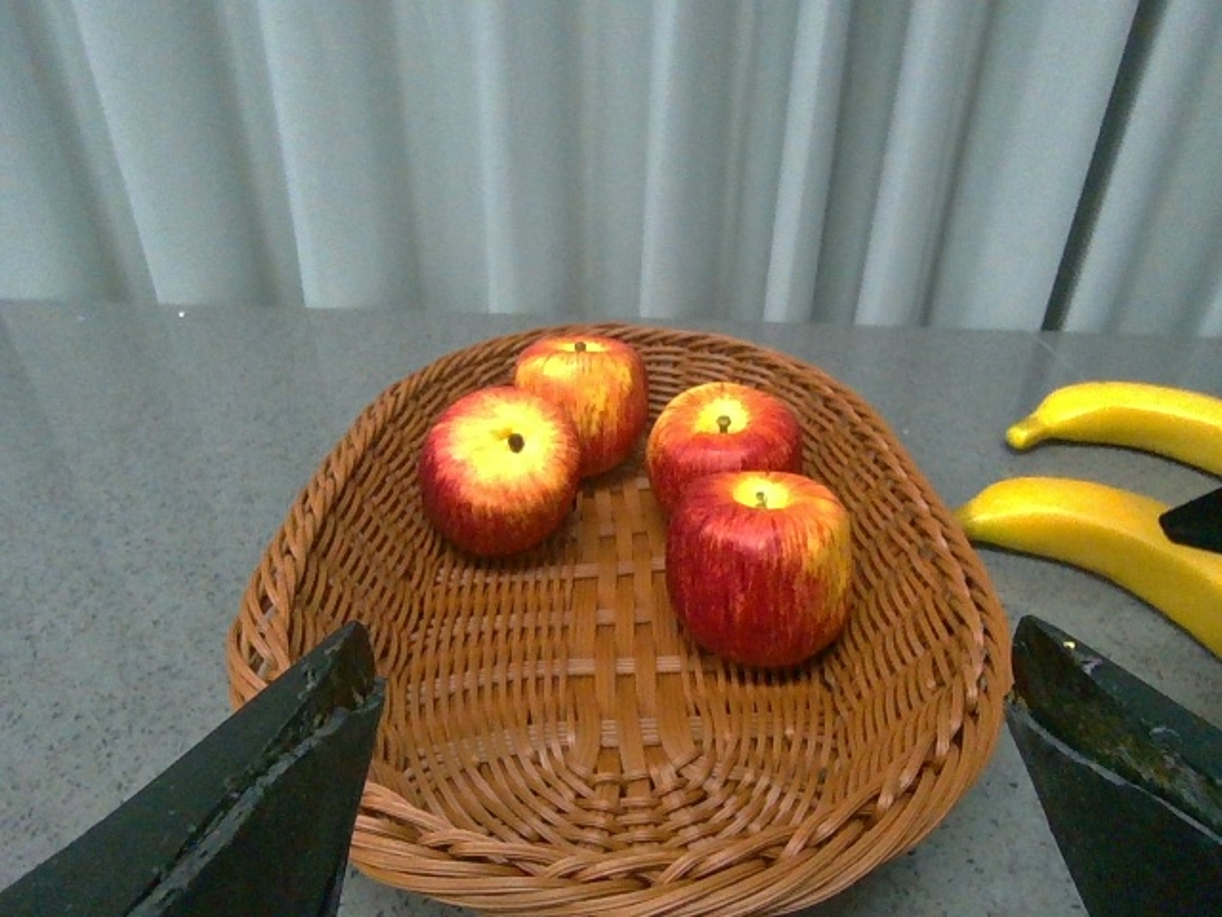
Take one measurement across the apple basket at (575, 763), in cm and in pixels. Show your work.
True size ≈ 22.8 cm
Edge pixels: (235, 620), (1005, 620)
Size in pixels = 1005 − 235 = 770 px
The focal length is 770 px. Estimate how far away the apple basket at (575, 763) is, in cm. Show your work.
Depth = focal length × true size / size in pixels = 770 × 22.8 / 770 = 22.8 cm
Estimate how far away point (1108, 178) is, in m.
0.60
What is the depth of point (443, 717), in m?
0.26
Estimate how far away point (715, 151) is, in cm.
62.1
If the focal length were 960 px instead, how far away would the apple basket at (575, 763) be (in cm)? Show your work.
Depth = focal length × true size / size in pixels = 960 × 22.8 / 770 = 28.4 cm
